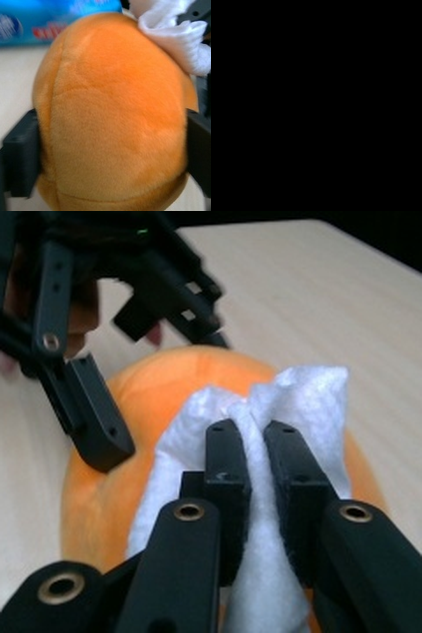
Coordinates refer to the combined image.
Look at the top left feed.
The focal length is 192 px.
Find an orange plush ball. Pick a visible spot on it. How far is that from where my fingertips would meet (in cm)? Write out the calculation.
Where the fingertips would meet: at (109, 118), depth ≈ 11.4 cm
Orange plush ball: at (113, 115), depth ≈ 7.0 cm
Ahead = object depth − fingertip depth = 7.0 − 11.4 = -4.4 cm
Right of the fingertips ≈ -0.2 cm
Down from the fingertips ≈ -0.4 cm
Straight-line distance = √(ahead² + right² + down²) = √((-4.4)² + (-0.2)² + (-0.4)²) = 4.4 cm
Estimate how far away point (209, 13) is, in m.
0.098
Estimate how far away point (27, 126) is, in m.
0.073
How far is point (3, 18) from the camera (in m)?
0.208
